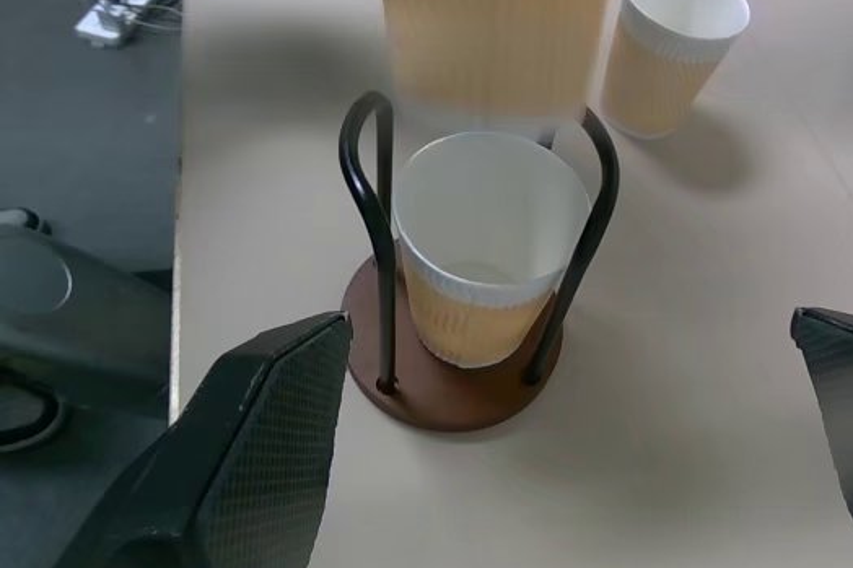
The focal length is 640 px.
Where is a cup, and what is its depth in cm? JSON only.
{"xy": [686, 12], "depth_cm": 38.0}
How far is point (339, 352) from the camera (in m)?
0.099
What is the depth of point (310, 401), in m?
0.085
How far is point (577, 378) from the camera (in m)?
0.306
